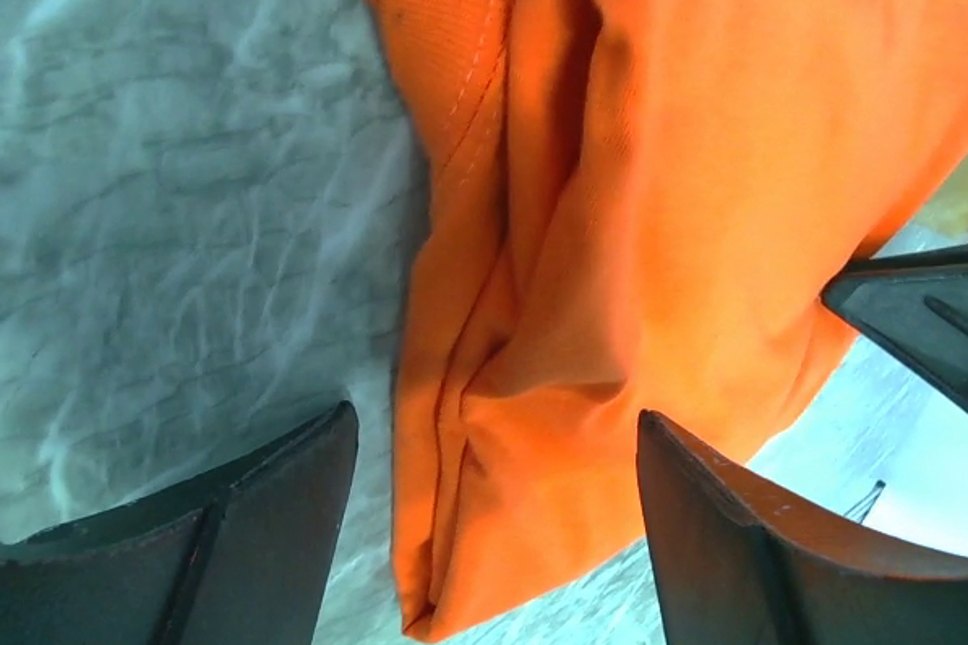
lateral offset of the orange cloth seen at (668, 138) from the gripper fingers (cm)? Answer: right 3.7 cm
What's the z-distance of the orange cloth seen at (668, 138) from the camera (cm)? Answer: 12.9 cm
